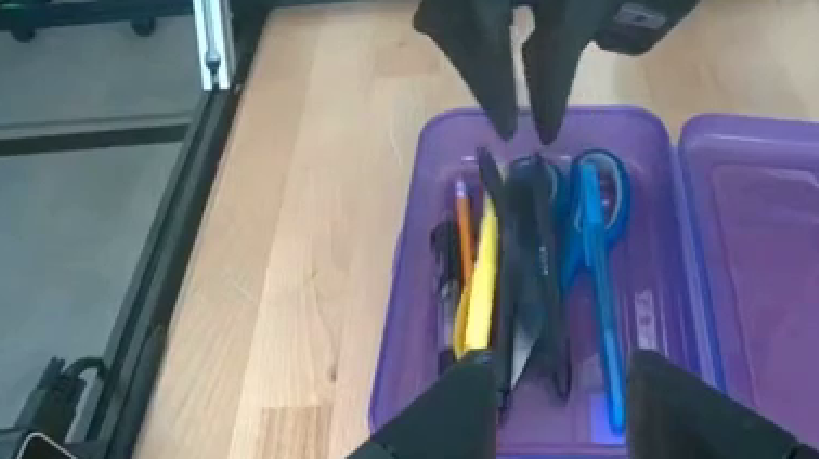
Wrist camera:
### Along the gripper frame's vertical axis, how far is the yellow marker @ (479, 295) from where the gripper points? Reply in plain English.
The TCP, moving up or down in gripper coordinates to center on the yellow marker @ (479, 295), needs to go 7.1 cm down.

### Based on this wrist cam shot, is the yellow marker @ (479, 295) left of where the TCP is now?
Yep

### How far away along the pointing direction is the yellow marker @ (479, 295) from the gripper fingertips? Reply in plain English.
For the fingertips to be even with the yellow marker @ (479, 295), the arm must advance 21.6 cm.

